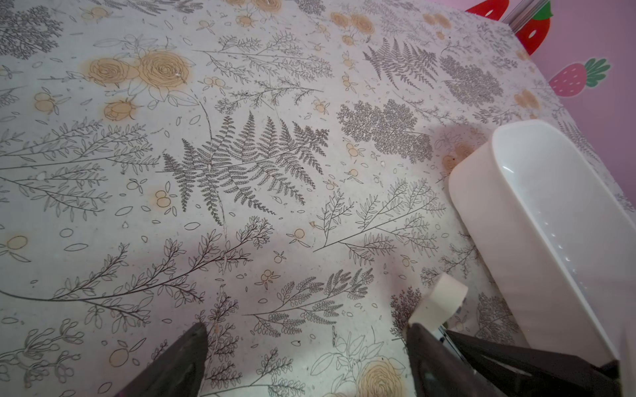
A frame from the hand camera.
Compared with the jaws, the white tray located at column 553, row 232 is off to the right.
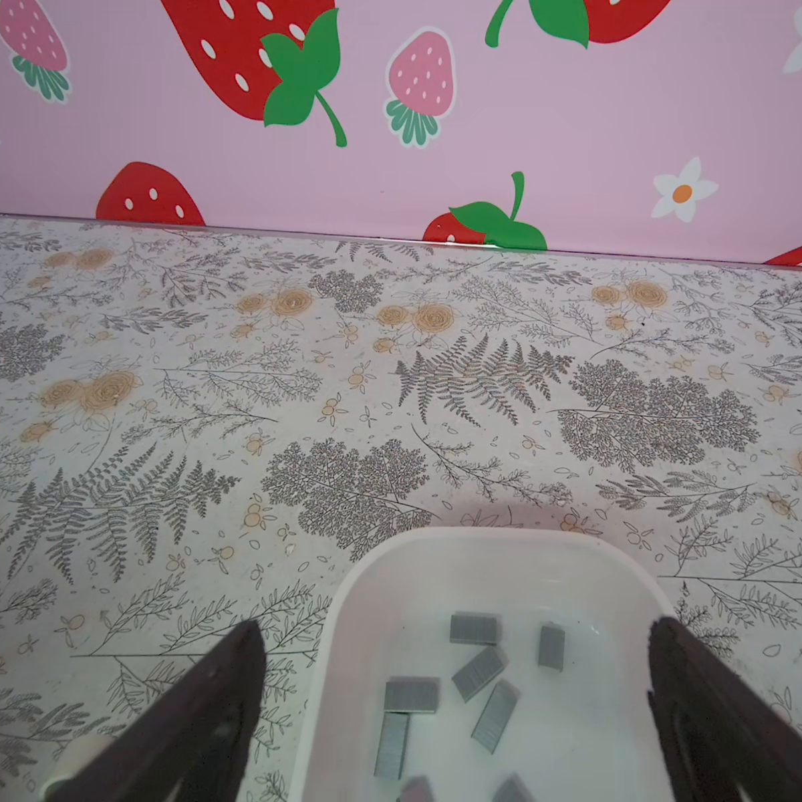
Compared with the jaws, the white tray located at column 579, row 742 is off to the right.
